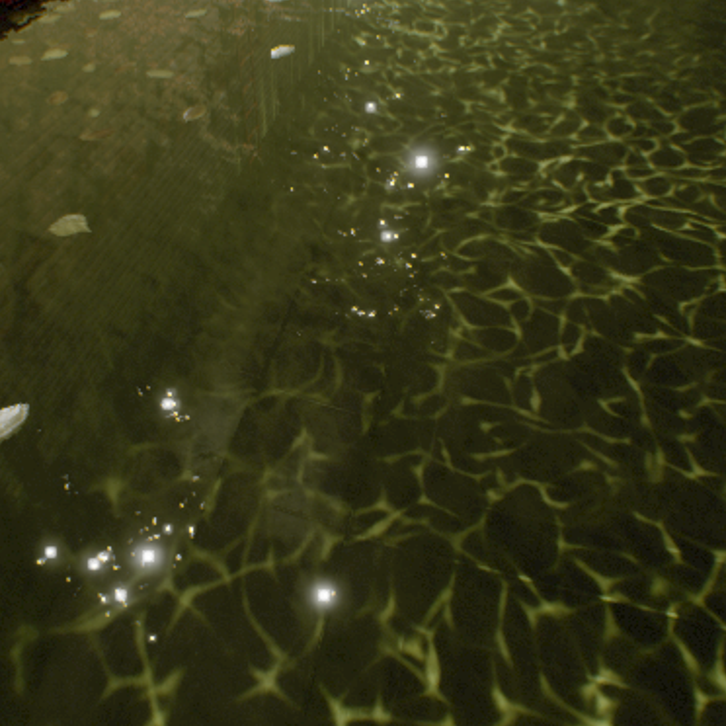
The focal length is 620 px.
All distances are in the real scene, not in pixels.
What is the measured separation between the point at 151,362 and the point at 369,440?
91.5 inches

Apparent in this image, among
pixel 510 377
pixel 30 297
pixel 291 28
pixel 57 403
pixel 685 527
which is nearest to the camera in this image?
pixel 30 297

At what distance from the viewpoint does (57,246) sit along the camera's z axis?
4.44 m

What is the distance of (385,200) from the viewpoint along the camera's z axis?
9.07 metres

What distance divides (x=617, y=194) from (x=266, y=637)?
27.0 feet

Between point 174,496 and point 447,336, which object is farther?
point 447,336

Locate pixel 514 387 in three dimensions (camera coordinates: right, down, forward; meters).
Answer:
(1.62, 0.25, 7.20)

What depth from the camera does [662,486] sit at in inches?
254

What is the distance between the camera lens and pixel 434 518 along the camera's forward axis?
19.2 feet

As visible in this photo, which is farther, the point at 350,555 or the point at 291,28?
the point at 291,28

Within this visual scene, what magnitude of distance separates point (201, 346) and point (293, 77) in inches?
215

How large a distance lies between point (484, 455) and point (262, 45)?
5904mm

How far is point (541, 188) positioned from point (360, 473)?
6.11m

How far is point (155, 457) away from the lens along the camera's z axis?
550cm

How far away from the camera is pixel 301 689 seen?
4.73 metres

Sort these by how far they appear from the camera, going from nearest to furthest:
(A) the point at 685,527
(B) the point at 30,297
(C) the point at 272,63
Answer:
1. (B) the point at 30,297
2. (A) the point at 685,527
3. (C) the point at 272,63

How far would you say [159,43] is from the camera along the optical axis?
5348 millimetres

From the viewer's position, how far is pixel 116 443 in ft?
17.6

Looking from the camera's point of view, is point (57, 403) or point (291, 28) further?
point (291, 28)

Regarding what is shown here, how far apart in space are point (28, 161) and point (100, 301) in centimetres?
151

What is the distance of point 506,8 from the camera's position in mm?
15248

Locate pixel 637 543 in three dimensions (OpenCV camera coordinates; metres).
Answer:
(2.34, 1.56, 5.90)

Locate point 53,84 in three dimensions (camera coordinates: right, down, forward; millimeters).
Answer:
(-2176, -1953, 4042)
